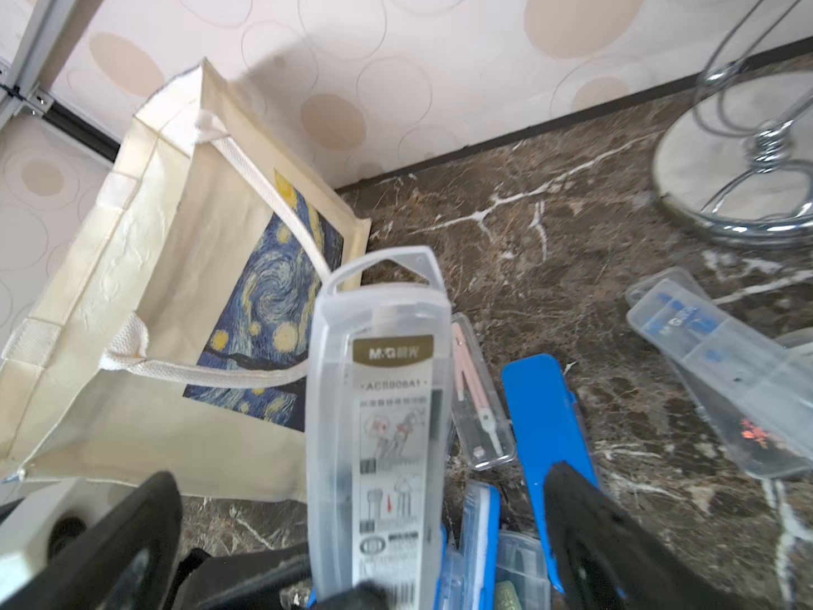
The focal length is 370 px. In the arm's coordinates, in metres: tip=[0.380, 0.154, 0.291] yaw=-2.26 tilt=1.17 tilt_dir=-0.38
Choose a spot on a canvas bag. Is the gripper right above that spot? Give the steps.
Canvas bag: pixel (185, 281)
Where the gripper would land: (427, 500)
Error right in the picture ≈ -0.186 m
Error up in the picture ≈ 0.145 m
Picture right, in the arm's axes = (cos(yaw), sin(yaw)) = (cos(-2.26), sin(-2.26)) = (-0.636, -0.772)
Picture up, in the arm's axes = (-sin(yaw), cos(yaw)) = (0.772, -0.636)
Move = error right × picture right + error up × picture up = -0.186 × (-0.636, -0.772) + 0.145 × (0.772, -0.636) = (0.230, 0.051) m
Goal = tip + move = (0.380, 0.154) + (0.230, 0.051) = (0.610, 0.205) m
Distance to move = √(0.230² + 0.051²) = 0.236 m
Lined up (within 0.02 m)? 0.236 ≥ 0.02, so no
